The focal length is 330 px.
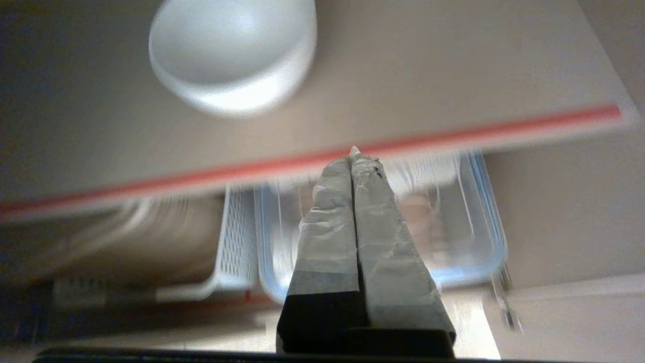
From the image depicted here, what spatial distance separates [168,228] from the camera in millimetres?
411

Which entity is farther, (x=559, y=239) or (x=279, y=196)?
(x=279, y=196)

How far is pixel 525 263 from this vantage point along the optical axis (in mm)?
391

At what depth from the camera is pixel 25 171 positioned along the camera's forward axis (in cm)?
28.6

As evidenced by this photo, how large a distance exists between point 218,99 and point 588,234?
1.044 ft

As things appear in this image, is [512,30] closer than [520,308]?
Yes

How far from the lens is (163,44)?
23.6 centimetres

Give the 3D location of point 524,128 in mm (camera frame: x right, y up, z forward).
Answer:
(142, 38, 225)

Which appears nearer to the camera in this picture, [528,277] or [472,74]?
[472,74]

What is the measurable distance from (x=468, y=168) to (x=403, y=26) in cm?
22.9

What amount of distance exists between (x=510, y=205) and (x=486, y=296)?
210 millimetres

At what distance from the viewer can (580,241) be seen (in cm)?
28.2

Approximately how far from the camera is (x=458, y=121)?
0.236m

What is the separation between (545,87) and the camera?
230 millimetres

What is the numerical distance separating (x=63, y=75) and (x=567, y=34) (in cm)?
46.0

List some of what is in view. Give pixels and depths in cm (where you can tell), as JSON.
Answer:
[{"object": "dish", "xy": [232, 56], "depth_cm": 25.9}, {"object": "white basket", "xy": [235, 242], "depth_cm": 51.6}, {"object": "clear plastic box", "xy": [474, 242]}, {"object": "shelf", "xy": [454, 132], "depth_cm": 23.4}]

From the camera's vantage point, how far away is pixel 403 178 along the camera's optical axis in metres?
0.455

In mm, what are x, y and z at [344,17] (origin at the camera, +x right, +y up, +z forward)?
(18, 150, 291)
